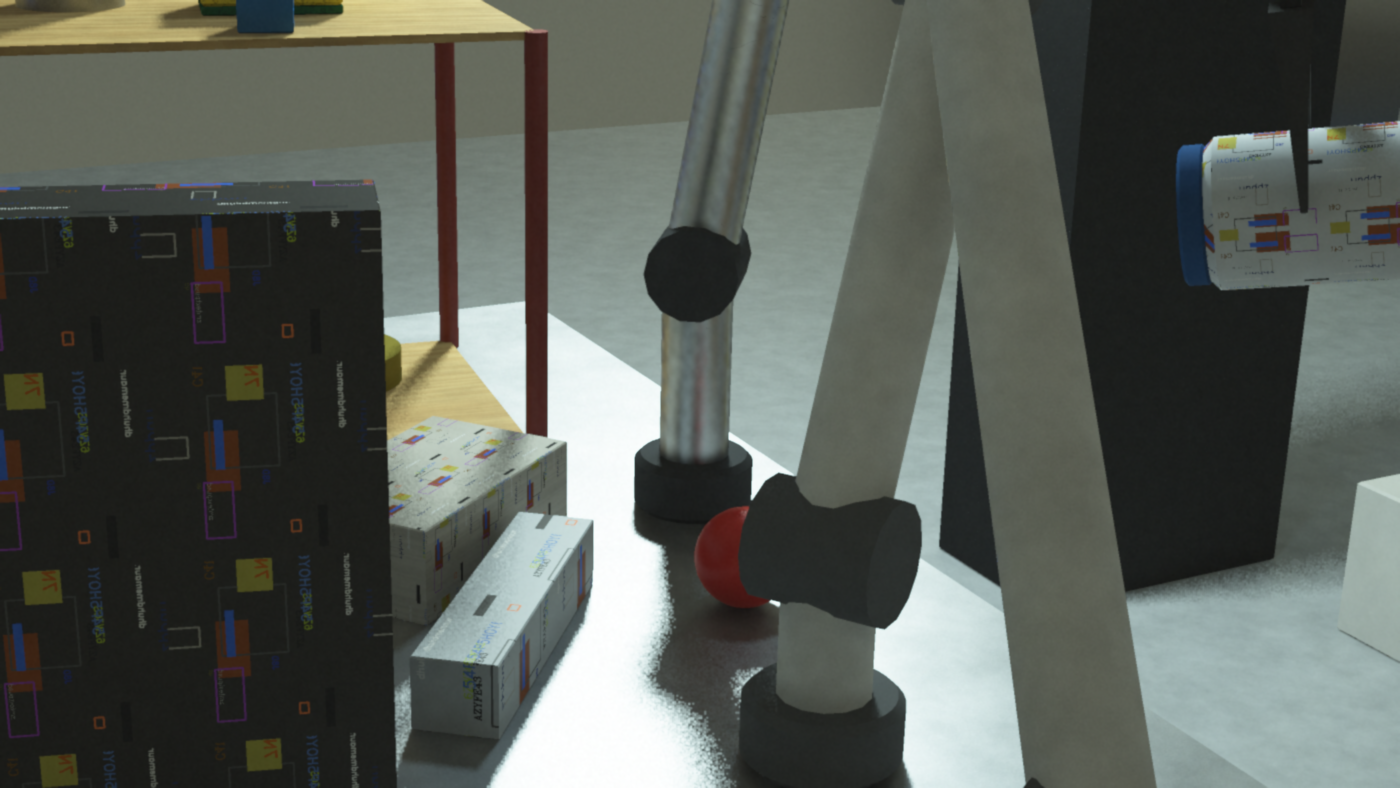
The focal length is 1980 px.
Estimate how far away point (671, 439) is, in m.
1.227
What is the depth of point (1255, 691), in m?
2.765
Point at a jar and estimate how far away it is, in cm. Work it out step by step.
Position in the image: (1265, 219)
Edges: (1286, 131), (1295, 285)
Size in the image = sqrt((1295 - 1286)**2 + (285 - 131)**2) = 154 px
Actual size ~ 8.8 cm
Depth = focal length * actual size / size in the image = 1980 * 8.8 / 154 = 113.1 cm
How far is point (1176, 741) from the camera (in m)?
0.979
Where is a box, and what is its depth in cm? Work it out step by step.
Position in the image: (502, 627)
Edges: (455, 596), (550, 653)
Size in the image = sqrt((550 - 455)**2 + (653 - 596)**2) = 111 px
Actual size ~ 5.9 cm
Depth = focal length * actual size / size in the image = 1980 * 5.9 / 111 = 105.2 cm
